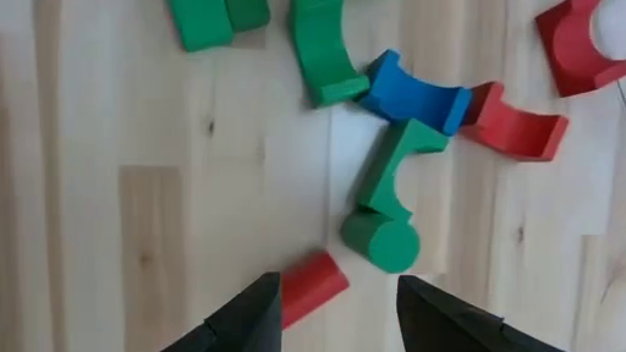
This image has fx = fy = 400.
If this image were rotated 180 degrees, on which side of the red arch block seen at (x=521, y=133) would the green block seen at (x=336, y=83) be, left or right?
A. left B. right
B. right
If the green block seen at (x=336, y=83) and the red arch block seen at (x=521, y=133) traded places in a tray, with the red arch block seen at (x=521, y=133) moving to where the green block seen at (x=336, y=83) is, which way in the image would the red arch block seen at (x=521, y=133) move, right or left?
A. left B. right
A. left
